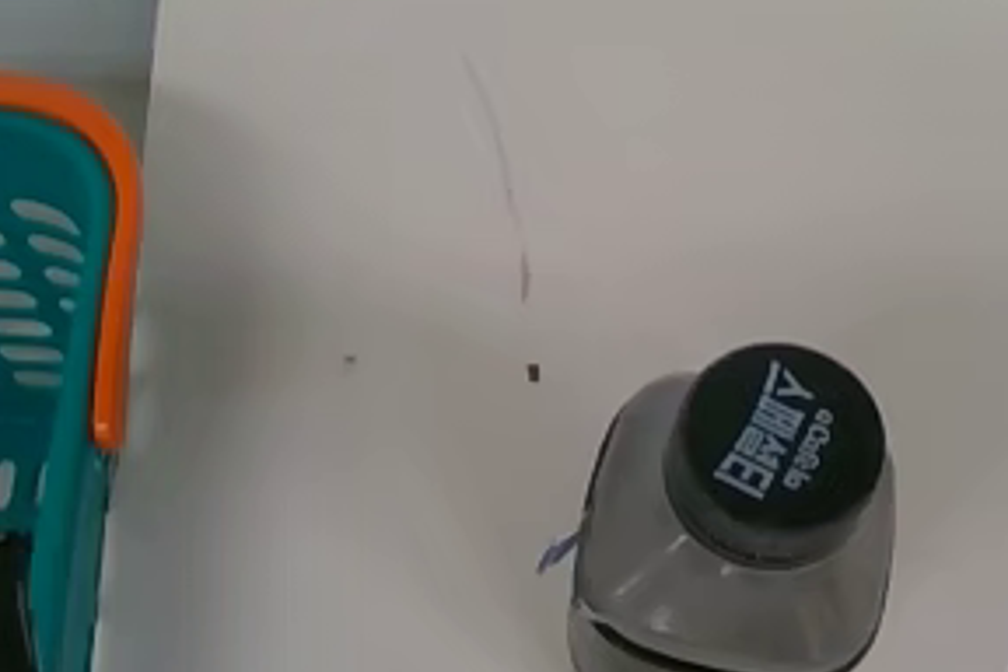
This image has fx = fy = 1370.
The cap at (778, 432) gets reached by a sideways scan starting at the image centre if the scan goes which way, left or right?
Right.
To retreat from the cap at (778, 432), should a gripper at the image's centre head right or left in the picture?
Left.
